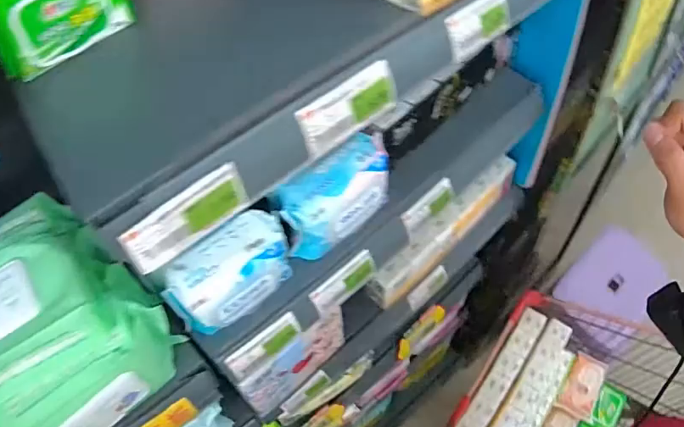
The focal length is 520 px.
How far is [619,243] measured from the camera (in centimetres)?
134.1

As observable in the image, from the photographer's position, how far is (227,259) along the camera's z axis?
1.492ft

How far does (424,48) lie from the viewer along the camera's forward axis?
0.380 meters

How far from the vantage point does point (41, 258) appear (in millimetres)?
371

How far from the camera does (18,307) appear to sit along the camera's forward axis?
0.345m

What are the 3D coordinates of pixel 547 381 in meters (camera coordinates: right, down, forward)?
(0.409, 0.334, 0.937)

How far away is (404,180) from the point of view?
0.601 meters

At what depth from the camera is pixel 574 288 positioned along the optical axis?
49.86 inches

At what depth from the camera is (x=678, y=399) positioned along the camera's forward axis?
37.08 inches

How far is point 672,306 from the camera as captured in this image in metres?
0.363
